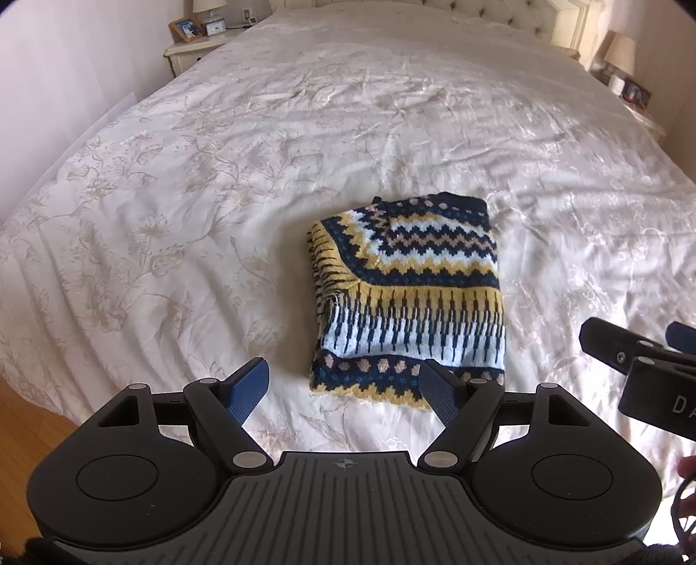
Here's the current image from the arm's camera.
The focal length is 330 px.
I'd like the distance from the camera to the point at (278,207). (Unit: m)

Looks like 0.421 m.

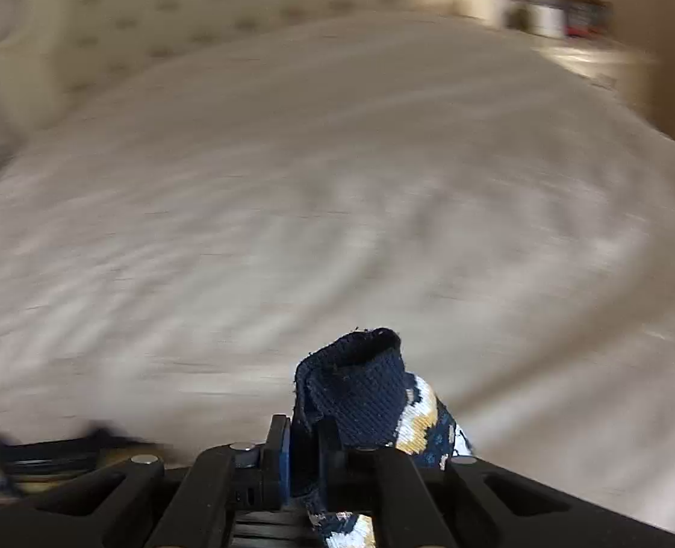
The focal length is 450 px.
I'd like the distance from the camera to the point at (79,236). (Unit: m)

Looks like 0.760 m.

